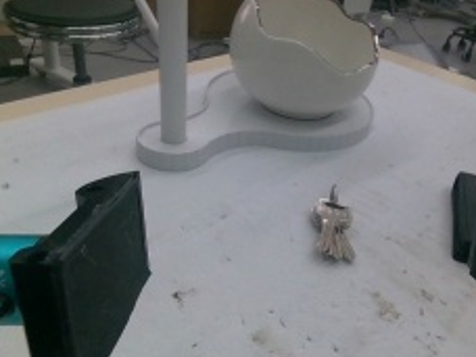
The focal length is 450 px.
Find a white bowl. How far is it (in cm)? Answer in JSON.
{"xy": [301, 46], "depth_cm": 35.1}
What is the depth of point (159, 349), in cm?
21.9
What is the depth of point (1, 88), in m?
1.85
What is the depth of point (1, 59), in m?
1.94
